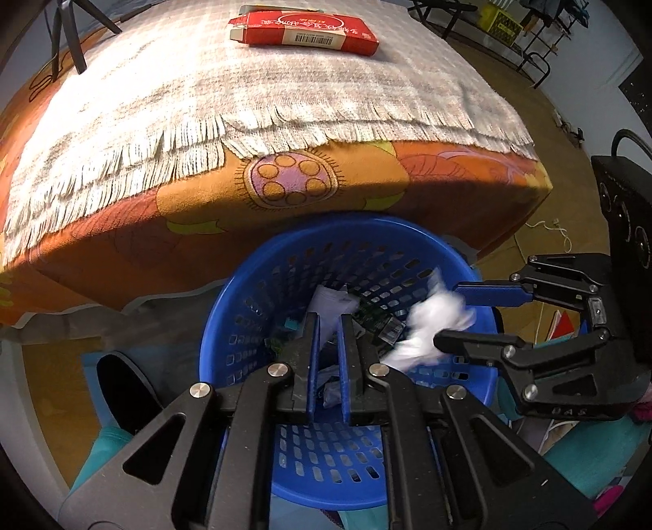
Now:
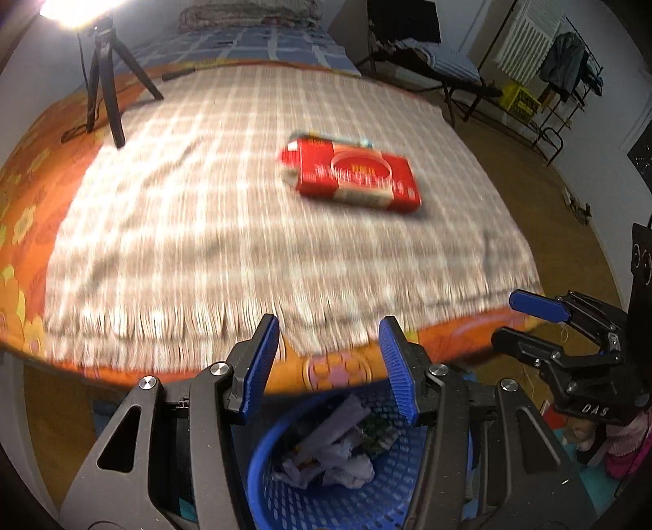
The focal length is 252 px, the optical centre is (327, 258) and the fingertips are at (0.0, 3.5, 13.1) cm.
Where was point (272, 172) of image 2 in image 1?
[222, 39]
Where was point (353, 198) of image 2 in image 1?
[303, 40]
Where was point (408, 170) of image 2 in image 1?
[362, 24]
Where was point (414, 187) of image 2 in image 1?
[370, 33]
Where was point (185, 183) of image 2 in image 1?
[138, 66]
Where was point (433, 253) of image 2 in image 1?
[400, 84]
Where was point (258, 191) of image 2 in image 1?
[206, 51]
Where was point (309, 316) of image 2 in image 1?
[253, 122]
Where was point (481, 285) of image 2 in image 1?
[464, 121]
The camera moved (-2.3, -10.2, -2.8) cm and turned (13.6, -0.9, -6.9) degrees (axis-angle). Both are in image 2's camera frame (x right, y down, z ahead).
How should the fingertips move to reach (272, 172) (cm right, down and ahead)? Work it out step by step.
Match in image 1: (222, 39)
Lens distortion: too large to triangulate
Estimated depth ≈ 24.8 cm
Right of the camera ≈ -5.7 cm
Down from the camera ≈ -9.0 cm
Offset = (right, down, depth) − fingertips = (-5.7, -9.0, 24.8) − (0.0, 3.5, 13.1) = (-5.7, -12.5, 11.7) cm
Is that point where the fingertips would close? no
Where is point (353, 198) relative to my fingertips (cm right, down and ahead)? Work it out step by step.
Match in image 1: (303, 40)
Lens distortion: too large to triangulate
Estimated depth ≈ 24.3 cm
Right of the camera ≈ 2.6 cm
Down from the camera ≈ -6.0 cm
Offset = (right, down, depth) − fingertips = (2.6, -6.0, 24.3) − (0.0, 3.5, 13.1) = (2.6, -9.5, 11.2) cm
Is that point where the fingertips would close? no
